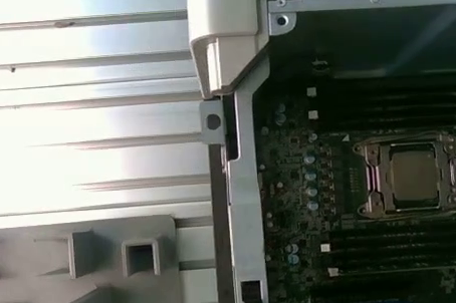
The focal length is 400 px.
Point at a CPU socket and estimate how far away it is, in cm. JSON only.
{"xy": [412, 168], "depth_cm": 35.3}
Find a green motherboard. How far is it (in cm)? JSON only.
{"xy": [412, 191], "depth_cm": 35.2}
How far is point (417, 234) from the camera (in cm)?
35.4
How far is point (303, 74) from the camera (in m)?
0.341
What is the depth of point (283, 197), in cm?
35.5
